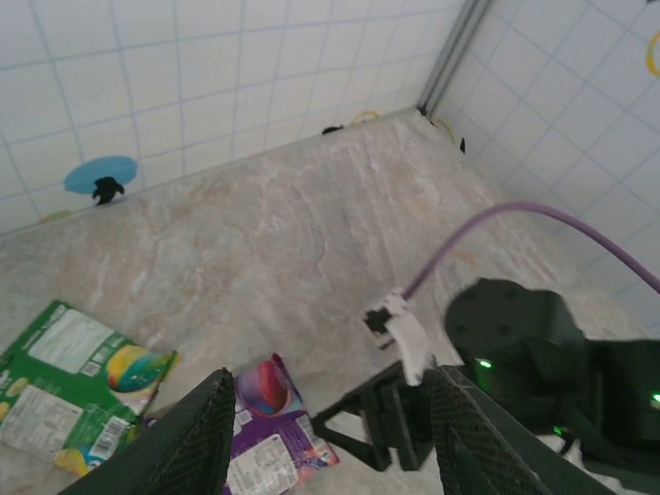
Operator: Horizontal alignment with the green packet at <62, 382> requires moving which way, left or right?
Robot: left
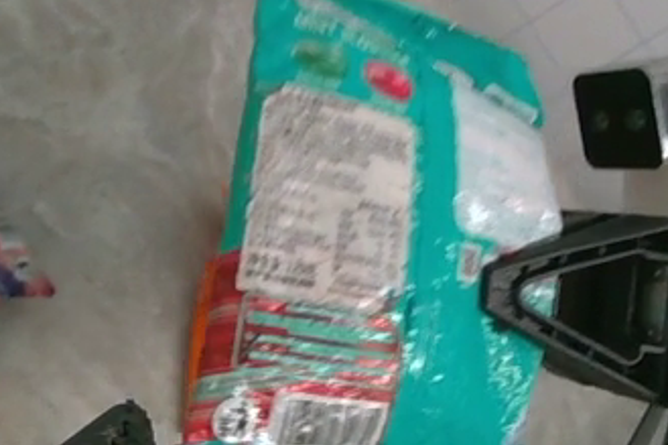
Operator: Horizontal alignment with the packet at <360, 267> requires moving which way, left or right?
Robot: left
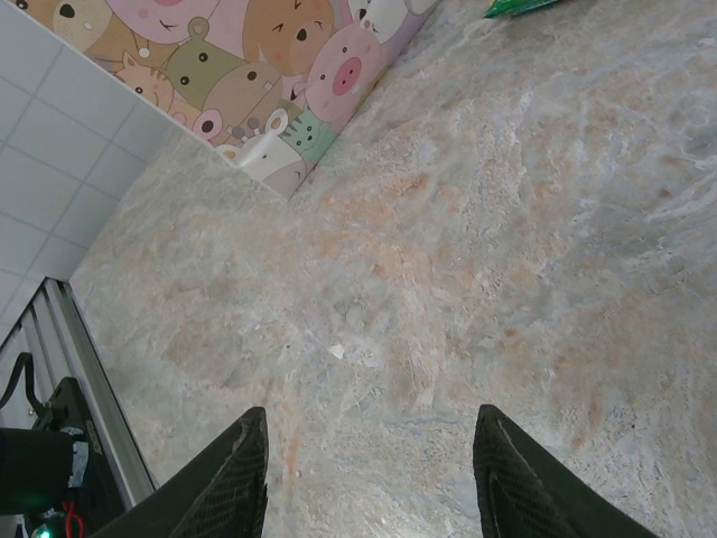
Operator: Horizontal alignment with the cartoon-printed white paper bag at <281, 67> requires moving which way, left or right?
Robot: left
